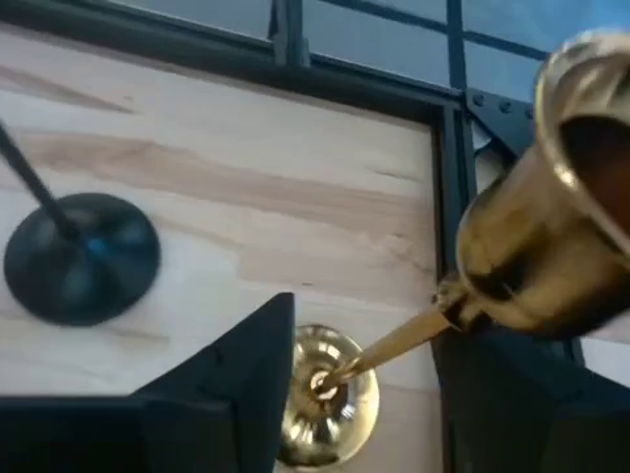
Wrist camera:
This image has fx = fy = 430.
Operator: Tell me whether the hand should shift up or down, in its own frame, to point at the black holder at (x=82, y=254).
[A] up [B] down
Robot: [B] down
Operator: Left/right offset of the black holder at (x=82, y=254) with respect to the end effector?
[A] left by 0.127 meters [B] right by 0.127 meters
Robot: [A] left by 0.127 meters
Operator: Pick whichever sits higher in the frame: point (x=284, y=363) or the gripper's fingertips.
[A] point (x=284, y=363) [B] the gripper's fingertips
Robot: [B] the gripper's fingertips
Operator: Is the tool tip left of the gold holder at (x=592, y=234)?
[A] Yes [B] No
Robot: [A] Yes
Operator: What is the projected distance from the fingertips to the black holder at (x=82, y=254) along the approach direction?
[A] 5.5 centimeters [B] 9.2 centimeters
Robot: [B] 9.2 centimeters
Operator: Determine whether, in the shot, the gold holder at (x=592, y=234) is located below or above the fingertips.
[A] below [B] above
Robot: [B] above
